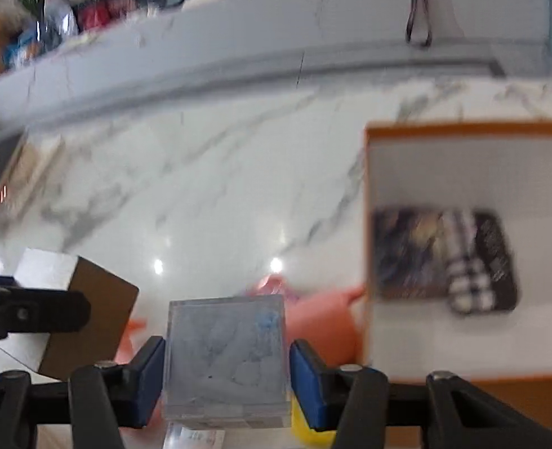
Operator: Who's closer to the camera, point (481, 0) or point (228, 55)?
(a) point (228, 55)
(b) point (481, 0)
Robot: b
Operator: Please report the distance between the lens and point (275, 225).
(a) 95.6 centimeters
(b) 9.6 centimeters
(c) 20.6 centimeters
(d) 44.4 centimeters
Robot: d
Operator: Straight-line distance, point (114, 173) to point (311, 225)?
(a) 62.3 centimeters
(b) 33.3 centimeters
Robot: b
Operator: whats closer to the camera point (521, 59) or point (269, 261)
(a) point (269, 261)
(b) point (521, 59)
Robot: a
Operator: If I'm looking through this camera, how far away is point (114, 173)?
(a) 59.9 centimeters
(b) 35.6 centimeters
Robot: a
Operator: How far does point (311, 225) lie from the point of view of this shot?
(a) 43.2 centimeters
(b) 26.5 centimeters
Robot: a
